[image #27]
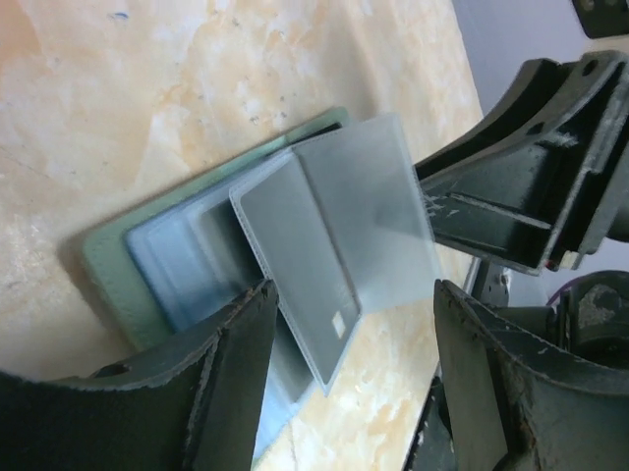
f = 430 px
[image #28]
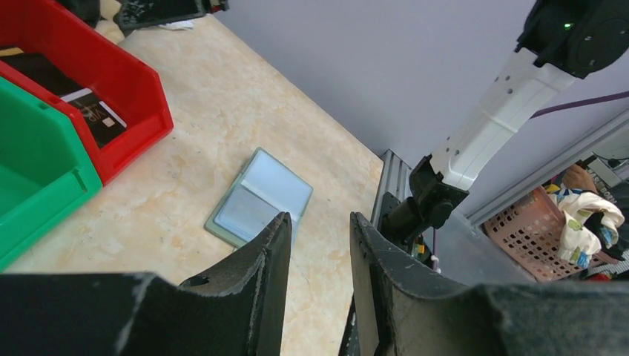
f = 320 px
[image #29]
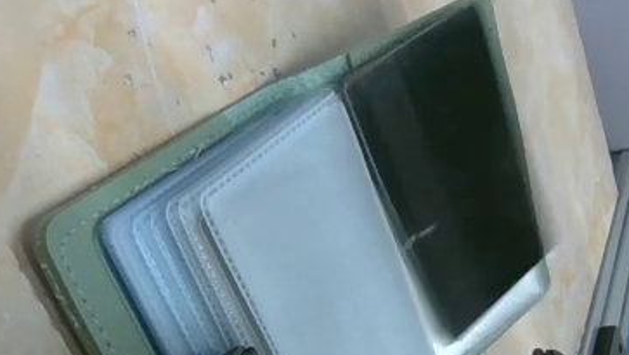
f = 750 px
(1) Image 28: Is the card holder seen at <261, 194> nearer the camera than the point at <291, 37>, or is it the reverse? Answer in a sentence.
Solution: Checking the card holder seen at <261, 194> against the point at <291, 37>, the one with less depth is the card holder seen at <261, 194>.
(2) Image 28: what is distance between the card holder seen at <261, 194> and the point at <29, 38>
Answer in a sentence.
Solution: The point at <29, 38> lies at a distance from the card holder seen at <261, 194> of about 29.1cm.
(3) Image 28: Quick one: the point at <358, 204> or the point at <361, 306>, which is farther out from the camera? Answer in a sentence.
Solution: Ranking the point at <361, 306> and the point at <358, 204> by depth, the farther comes out as the point at <358, 204>.
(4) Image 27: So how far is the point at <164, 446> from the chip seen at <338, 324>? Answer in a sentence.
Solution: From the point at <164, 446> to the chip seen at <338, 324> it is 12.5cm.
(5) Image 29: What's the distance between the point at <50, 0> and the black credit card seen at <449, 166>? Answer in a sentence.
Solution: The 3D distance between the point at <50, 0> and the black credit card seen at <449, 166> comes to 11.3cm.
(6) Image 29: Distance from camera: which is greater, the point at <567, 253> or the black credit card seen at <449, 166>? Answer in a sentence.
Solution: Of the pair the point at <567, 253> and the black credit card seen at <449, 166>, the one farther out is the point at <567, 253>.
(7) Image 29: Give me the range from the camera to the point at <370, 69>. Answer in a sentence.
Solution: The image puts the point at <370, 69> at a depth of 19.0cm.
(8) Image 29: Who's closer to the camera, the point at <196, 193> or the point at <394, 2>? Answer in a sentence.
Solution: Of the point at <196, 193> and the point at <394, 2>, the one in front from the camera's view is the point at <196, 193>.
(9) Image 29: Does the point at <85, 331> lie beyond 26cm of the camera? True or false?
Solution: false
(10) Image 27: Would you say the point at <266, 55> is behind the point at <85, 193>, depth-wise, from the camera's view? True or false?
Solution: true
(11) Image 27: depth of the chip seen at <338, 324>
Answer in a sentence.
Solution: Looking through the camera, the chip seen at <338, 324> is about 18.6cm away.
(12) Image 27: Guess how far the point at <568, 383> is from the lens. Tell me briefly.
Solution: From the lens, the point at <568, 383> is about 6.0cm away.
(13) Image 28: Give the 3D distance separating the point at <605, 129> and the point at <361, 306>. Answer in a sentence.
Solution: The straight-line distance between the point at <605, 129> and the point at <361, 306> is 84.3cm.
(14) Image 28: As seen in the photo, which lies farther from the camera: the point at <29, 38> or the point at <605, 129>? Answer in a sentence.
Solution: For the point at <29, 38> versus the point at <605, 129>, the deeper object is the point at <605, 129>.
